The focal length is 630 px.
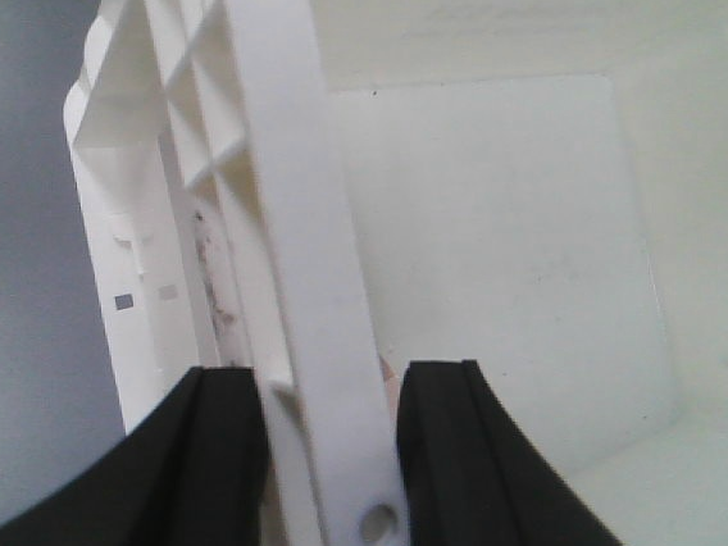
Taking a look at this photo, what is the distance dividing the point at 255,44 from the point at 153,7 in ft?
0.20

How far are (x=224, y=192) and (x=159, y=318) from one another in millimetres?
246

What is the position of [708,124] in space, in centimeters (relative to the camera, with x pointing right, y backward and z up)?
(20.2, -38.1, 8.7)

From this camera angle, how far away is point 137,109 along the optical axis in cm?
26.8

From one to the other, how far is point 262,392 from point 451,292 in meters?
0.27

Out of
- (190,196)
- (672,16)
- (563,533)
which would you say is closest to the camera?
(563,533)

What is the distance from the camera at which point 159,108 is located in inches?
10.90

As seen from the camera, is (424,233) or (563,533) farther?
(424,233)

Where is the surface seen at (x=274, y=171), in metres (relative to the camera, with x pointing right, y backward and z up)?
(-0.013, -0.095, 0.015)

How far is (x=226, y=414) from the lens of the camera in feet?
0.32

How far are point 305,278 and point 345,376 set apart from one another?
0.62 inches

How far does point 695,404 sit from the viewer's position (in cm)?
43.2

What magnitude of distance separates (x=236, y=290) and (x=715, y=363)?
1.262ft

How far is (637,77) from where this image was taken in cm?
41.4

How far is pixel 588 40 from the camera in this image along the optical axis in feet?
1.18

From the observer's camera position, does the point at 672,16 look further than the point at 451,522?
Yes

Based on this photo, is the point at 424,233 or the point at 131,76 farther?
the point at 424,233

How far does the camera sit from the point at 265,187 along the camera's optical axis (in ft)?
0.31

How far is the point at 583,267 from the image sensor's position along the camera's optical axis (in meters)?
0.41

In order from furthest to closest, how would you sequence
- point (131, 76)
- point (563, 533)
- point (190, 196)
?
point (131, 76) > point (190, 196) > point (563, 533)

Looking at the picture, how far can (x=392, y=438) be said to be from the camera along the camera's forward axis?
0.319ft

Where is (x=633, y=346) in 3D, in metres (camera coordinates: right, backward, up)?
(0.175, -0.427, -0.048)
